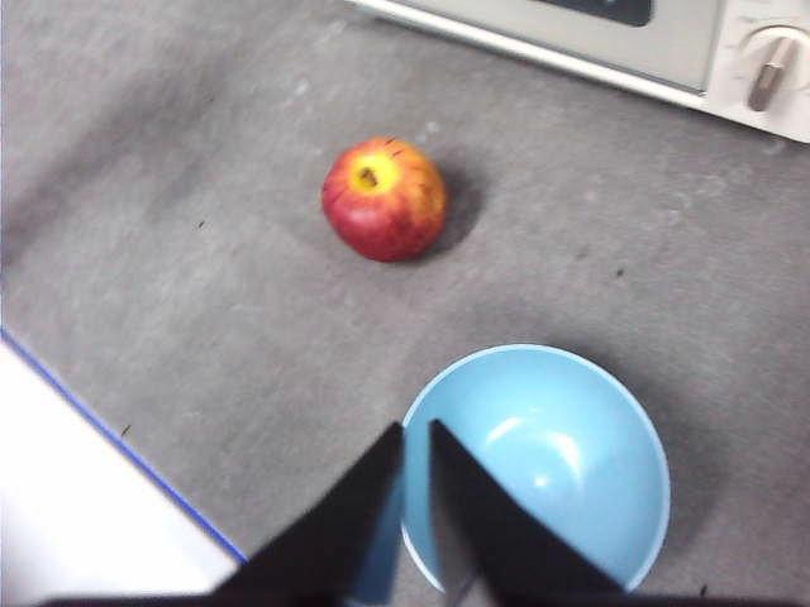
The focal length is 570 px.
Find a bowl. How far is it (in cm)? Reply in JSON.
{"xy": [537, 465], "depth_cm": 30.2}
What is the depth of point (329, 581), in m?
0.068
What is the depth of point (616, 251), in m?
0.339
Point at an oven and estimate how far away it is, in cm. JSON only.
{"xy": [657, 43], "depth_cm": 31.3}
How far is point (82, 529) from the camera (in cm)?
36.2
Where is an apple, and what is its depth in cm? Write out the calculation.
Pixel: (385, 199)
Endpoints: (338, 158), (433, 242)
Size in the image = sqrt((433 - 338)^2 + (242 - 158)^2) = 127 px
Physical size ≈ 7.6 cm
Depth = focal length * physical size / size in the image = 570 * 7.6 / 127 = 34.1 cm
